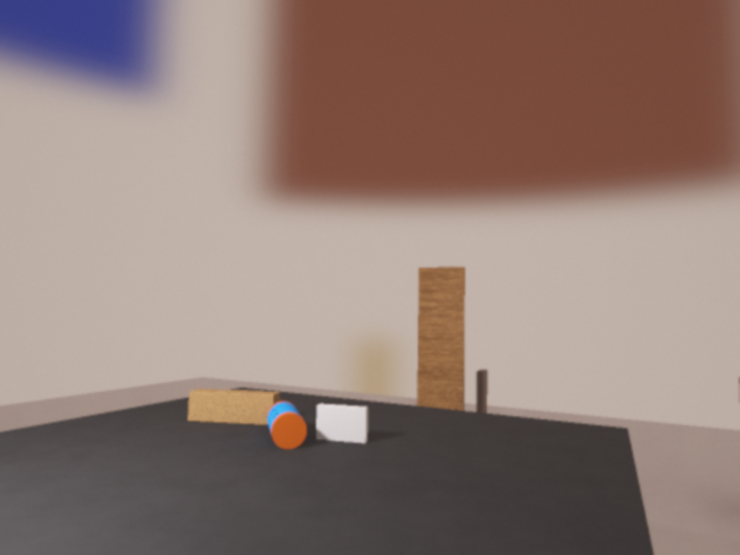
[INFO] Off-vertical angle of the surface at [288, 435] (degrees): 0°
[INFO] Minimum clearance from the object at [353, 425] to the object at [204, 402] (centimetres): 12.7cm
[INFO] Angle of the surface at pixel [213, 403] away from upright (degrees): 0°
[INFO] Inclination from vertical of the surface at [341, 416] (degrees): 0°
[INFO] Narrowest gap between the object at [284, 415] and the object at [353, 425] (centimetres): 2.4cm
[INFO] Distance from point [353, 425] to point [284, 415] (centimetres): 12.1cm
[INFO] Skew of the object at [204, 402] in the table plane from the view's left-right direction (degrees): 8°
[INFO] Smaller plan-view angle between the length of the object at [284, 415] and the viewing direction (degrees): 16°
